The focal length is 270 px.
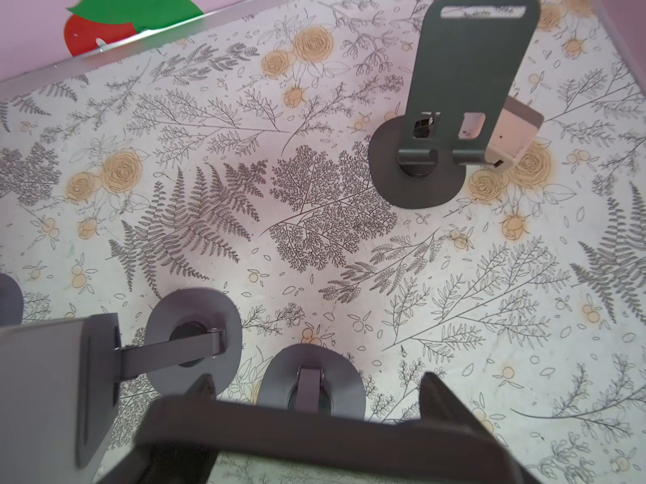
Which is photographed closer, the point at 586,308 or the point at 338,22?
the point at 586,308

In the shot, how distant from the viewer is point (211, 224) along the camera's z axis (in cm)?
23.9

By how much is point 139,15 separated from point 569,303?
47.5cm

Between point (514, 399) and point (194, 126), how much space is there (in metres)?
0.345

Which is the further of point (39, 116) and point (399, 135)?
point (39, 116)

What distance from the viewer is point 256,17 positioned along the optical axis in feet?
0.887

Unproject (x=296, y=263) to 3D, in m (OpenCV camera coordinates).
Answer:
(-0.023, 0.016, 0.231)

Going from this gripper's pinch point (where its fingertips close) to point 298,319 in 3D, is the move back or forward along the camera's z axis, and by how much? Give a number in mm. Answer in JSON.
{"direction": "forward", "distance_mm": 128}

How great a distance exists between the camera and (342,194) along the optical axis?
0.782ft

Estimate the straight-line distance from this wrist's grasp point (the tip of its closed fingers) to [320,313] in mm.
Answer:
129

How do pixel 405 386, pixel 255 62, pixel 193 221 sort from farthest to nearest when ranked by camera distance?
pixel 255 62, pixel 193 221, pixel 405 386

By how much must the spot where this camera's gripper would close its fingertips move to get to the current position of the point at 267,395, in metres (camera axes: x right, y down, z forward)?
(-0.042, 0.065, 0.121)

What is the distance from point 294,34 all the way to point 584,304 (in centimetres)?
33.8

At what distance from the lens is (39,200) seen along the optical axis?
25.0 cm

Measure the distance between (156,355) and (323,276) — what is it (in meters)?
0.127

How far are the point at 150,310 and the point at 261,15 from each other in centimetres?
28.7

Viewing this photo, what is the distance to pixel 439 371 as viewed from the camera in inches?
8.41

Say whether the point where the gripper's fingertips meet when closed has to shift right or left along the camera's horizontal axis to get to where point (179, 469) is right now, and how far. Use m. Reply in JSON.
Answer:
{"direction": "left", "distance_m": 0.034}

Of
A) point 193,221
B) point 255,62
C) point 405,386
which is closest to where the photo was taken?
point 405,386

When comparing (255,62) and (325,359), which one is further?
(255,62)

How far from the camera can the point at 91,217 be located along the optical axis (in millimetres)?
245

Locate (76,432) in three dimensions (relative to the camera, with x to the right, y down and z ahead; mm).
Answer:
(-98, 70, 107)

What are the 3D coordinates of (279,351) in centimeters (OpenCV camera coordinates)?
(-3.5, 8.3, 22.1)

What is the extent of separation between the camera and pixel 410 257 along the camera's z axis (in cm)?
22.8

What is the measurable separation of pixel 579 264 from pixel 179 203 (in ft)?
1.116

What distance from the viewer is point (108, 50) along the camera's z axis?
284 mm

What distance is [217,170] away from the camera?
0.247 metres
